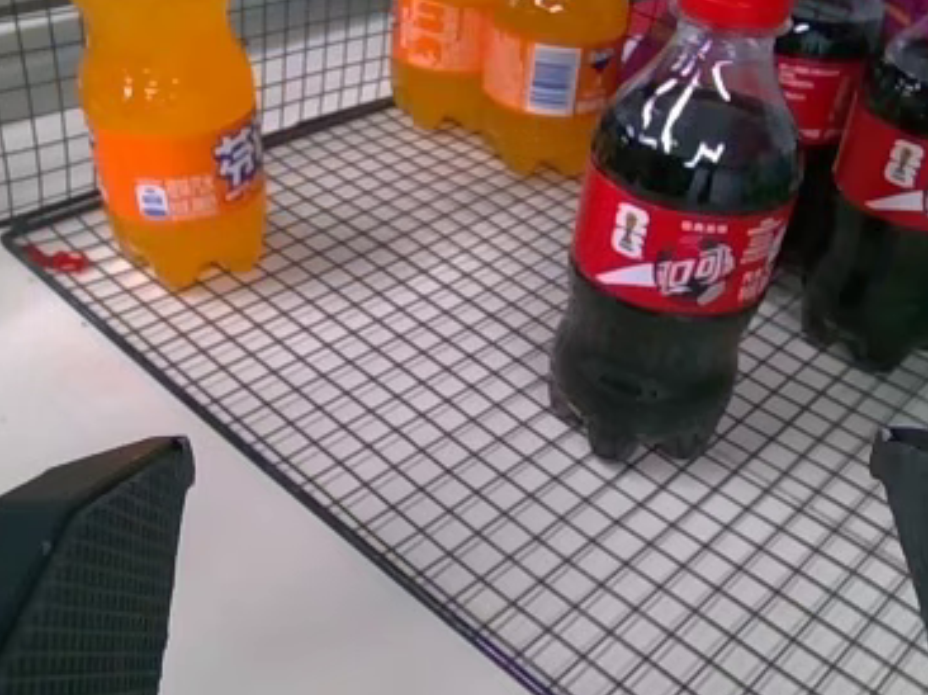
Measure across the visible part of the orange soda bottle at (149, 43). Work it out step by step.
Real size: about 5.0 cm
Opposite edges: (86, 55), (230, 28)
Apparent size = sqrt((230 - 86)^2 + (55 - 28)^2) = 147 px
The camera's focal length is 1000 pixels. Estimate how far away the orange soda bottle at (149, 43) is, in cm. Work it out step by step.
Depth = focal length * real size / apparent size = 1000 * 5.0 / 147 = 34.0 cm
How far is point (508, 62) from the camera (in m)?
0.448
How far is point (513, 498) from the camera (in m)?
0.322
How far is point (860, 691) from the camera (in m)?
0.276
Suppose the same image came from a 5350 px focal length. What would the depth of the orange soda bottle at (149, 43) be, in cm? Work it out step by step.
Depth = focal length * real size / apparent size = 5350 * 5.0 / 147 = 182.0 cm
